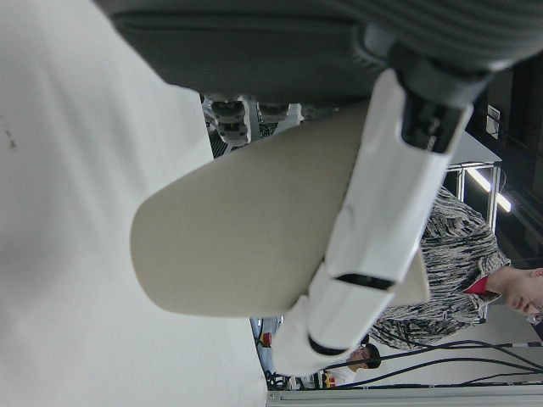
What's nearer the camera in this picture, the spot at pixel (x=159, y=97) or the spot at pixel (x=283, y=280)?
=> The spot at pixel (x=283, y=280).
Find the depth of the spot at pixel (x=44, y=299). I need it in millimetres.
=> 207 millimeters.
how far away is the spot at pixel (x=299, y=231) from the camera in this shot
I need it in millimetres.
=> 112 millimeters.
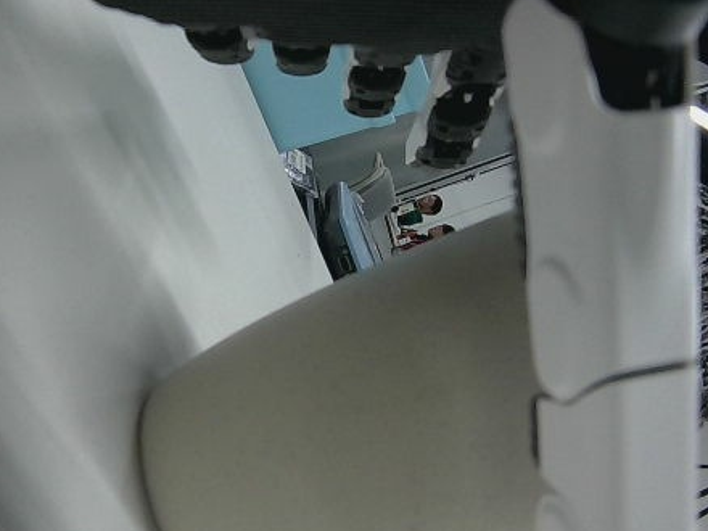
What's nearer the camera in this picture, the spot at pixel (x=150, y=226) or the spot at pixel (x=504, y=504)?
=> The spot at pixel (x=504, y=504).
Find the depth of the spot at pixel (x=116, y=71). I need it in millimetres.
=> 252 millimeters.
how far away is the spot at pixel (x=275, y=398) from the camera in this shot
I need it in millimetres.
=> 164 millimeters.
